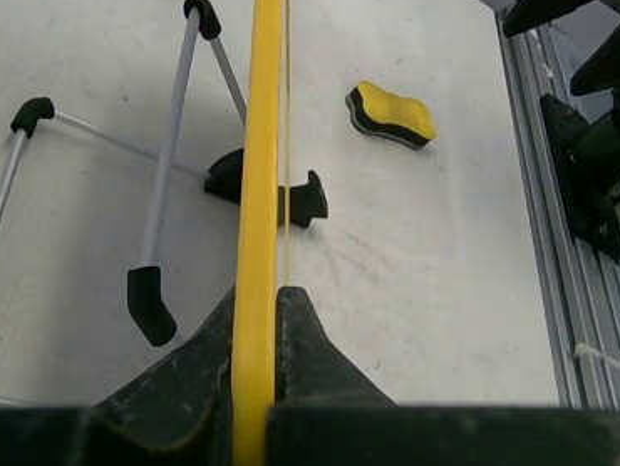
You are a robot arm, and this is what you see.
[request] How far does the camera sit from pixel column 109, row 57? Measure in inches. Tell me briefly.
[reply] Estimated at 15.3 inches.
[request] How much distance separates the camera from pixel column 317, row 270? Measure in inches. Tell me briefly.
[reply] I'd say 15.3 inches.
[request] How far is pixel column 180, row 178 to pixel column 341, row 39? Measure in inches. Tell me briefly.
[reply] Just about 9.7 inches.
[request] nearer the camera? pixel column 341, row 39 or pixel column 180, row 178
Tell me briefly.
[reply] Pixel column 180, row 178.
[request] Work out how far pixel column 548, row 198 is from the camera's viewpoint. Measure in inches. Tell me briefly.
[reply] Depth: 23.9 inches.
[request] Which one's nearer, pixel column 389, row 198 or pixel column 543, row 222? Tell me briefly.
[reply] Pixel column 389, row 198 is the nearer one.
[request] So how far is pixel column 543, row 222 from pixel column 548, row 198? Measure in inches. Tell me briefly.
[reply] Approximately 1.4 inches.
